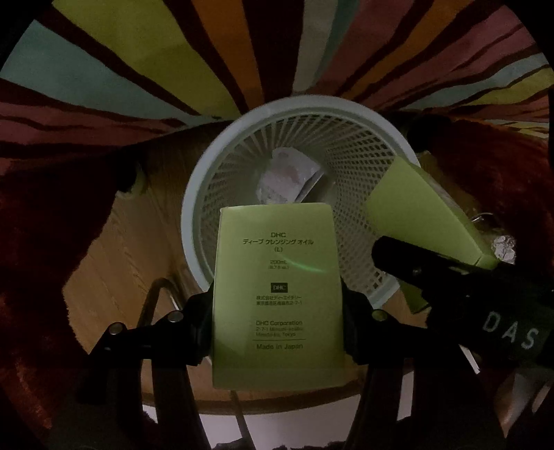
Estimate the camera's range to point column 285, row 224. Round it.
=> 10 centimetres
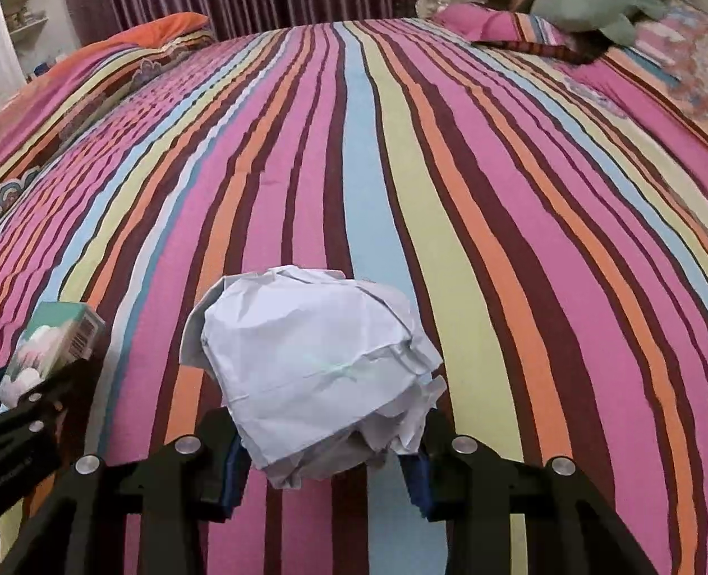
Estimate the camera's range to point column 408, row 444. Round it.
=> 8 centimetres
